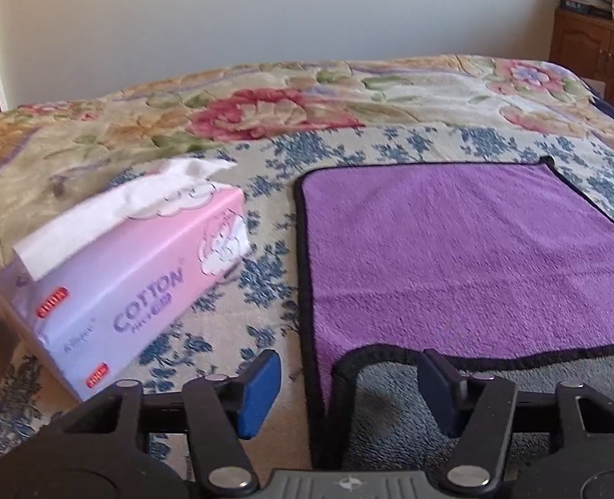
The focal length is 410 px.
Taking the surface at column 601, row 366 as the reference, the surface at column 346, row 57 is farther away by 131.2 cm.
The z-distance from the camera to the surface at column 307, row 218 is 31.5 cm.
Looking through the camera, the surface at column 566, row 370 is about 17.0 cm away.
